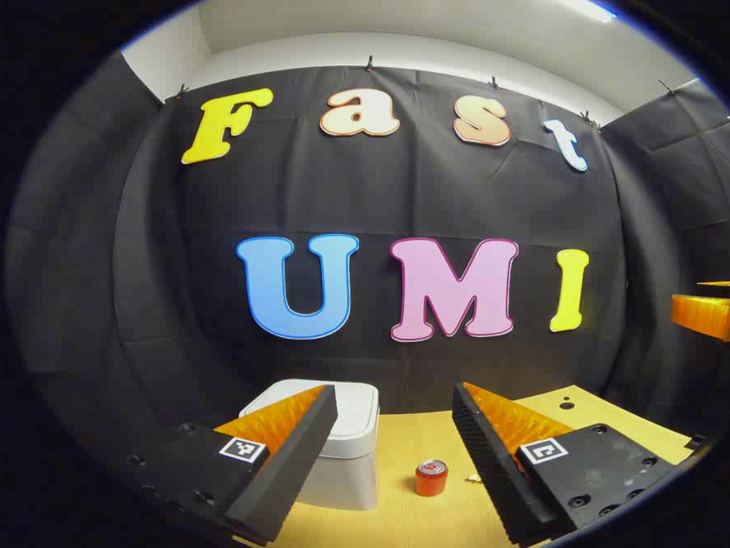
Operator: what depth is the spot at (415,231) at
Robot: 0.679 meters from the camera.
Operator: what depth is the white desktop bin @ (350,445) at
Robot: 0.294 meters from the camera.
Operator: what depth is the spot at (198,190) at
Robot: 0.694 meters from the camera.
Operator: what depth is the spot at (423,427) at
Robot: 0.669 meters from the camera.
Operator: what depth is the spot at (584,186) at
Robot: 0.634 meters from the camera.
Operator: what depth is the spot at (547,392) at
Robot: 0.678 meters from the camera.
